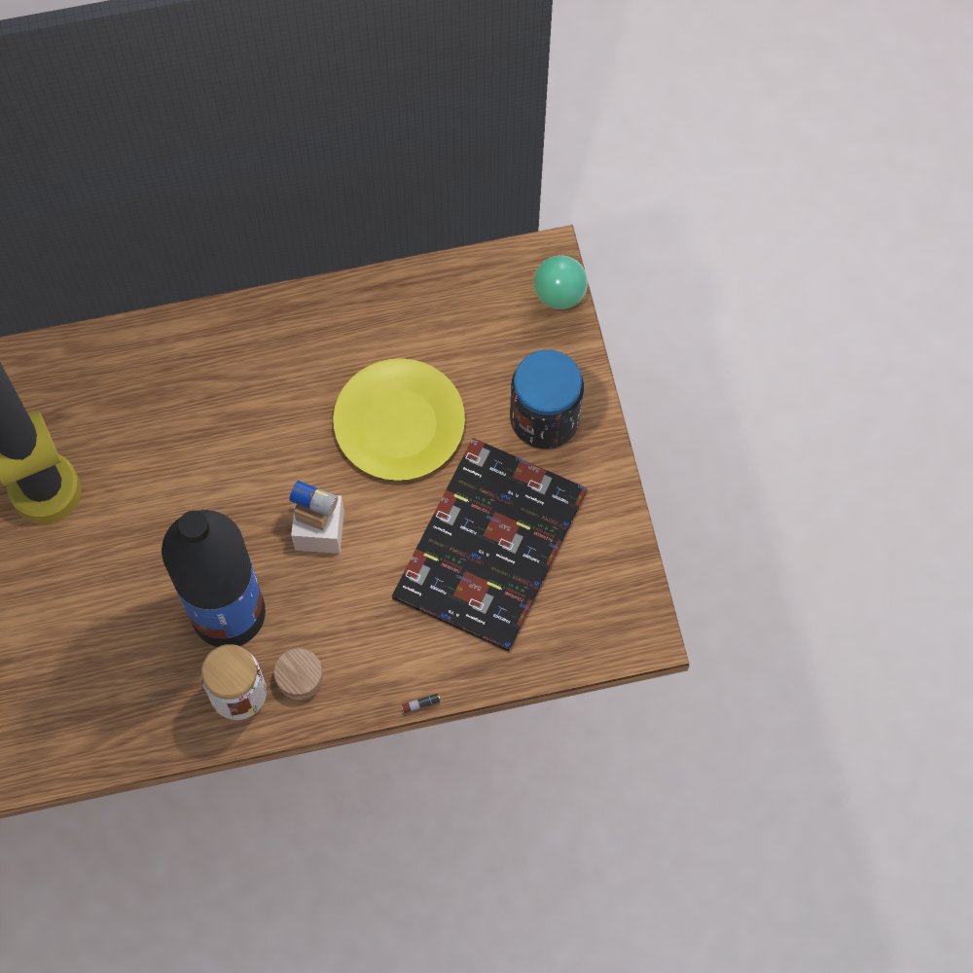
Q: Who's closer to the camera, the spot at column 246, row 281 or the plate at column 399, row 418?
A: That would be the plate at column 399, row 418.
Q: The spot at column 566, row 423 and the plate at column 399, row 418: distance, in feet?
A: About 0.7 ft, straight-line.
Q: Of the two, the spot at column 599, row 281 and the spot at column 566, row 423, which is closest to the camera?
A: The spot at column 566, row 423 is closer.
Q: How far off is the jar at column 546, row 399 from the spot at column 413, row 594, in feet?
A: Close to 0.9 ft.
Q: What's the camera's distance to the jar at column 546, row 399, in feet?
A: Estimated at 7.6 ft.
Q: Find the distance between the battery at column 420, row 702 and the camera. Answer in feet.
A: Somewhere near 7.6 ft.
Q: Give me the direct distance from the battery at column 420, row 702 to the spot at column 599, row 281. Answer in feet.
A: Somewhere around 4.3 ft.
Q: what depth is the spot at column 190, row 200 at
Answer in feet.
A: The depth is 8.7 ft.
